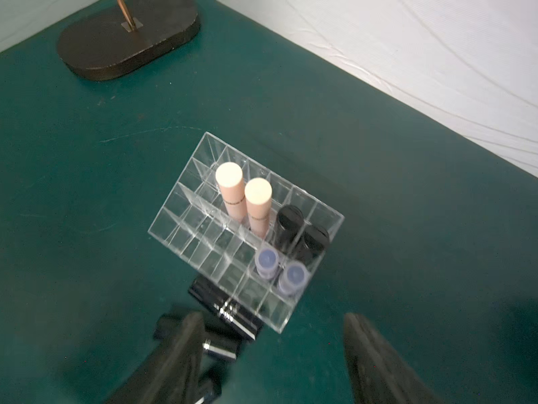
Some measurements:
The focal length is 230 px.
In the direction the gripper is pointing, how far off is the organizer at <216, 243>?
14.1 cm from the fingertips.
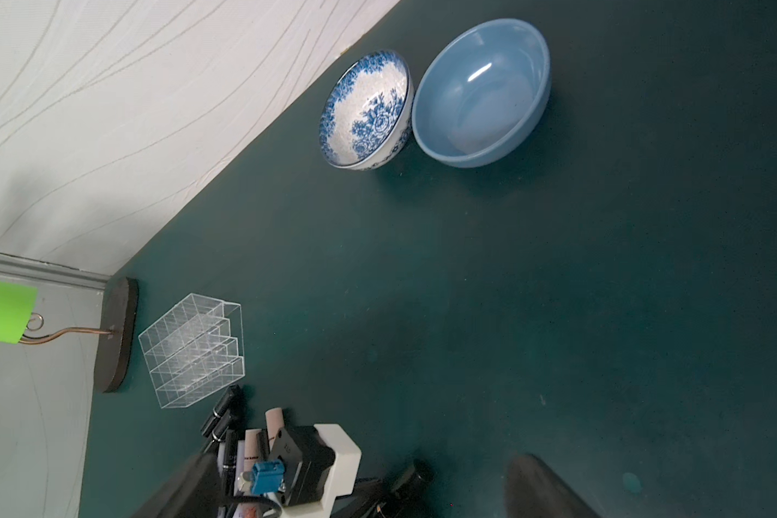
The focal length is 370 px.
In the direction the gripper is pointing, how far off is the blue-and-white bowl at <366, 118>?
37.7 cm from the fingertips.
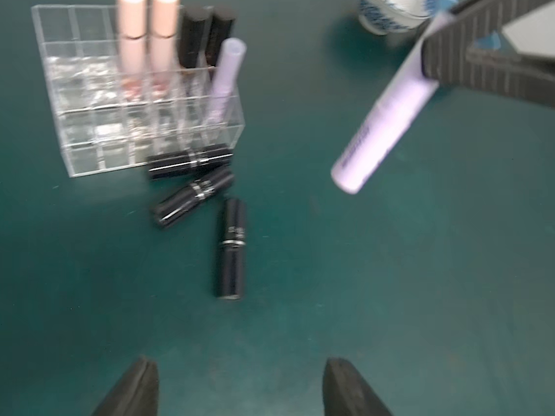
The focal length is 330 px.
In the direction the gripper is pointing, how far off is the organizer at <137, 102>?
22.4 cm from the fingertips.
